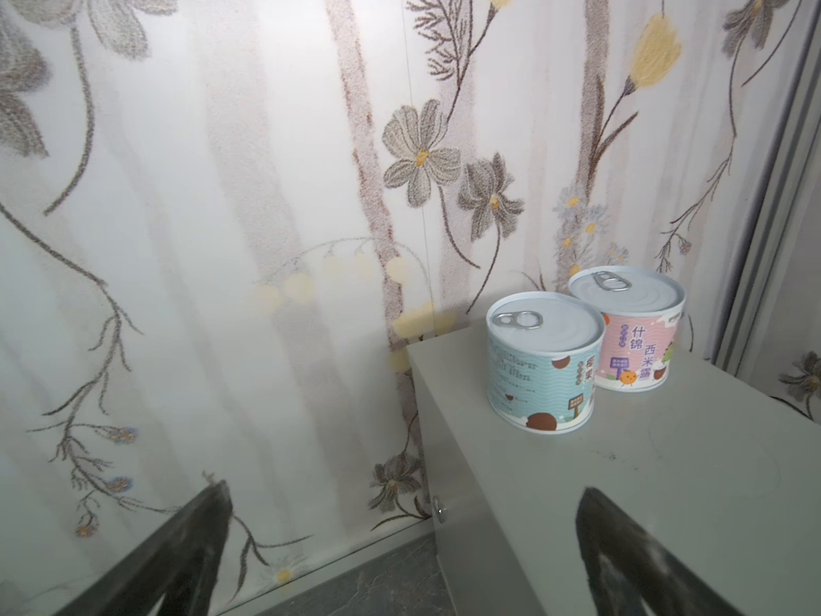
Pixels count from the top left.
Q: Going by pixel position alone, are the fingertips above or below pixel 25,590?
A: Above
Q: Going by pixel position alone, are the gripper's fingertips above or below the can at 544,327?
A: Below
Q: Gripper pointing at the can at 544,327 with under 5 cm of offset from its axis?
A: No
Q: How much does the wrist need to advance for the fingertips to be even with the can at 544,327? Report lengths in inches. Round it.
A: About 5 in
